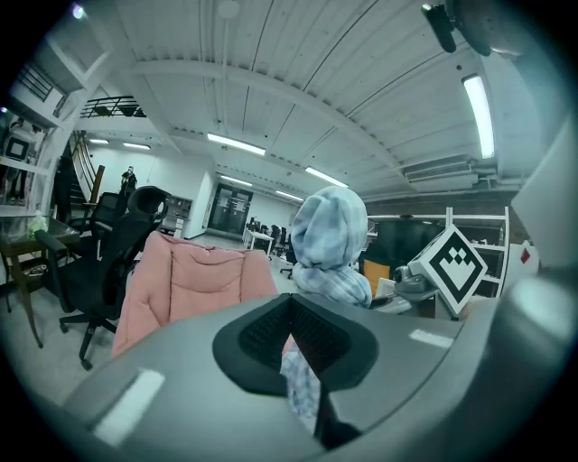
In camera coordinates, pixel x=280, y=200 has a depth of 5078 mm.
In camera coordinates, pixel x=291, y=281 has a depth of 2822 mm.
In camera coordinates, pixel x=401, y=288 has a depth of 135 mm.
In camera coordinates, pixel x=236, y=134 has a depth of 2688 mm.
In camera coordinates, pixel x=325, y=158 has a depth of 2989 mm.
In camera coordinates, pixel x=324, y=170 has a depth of 3576 mm.
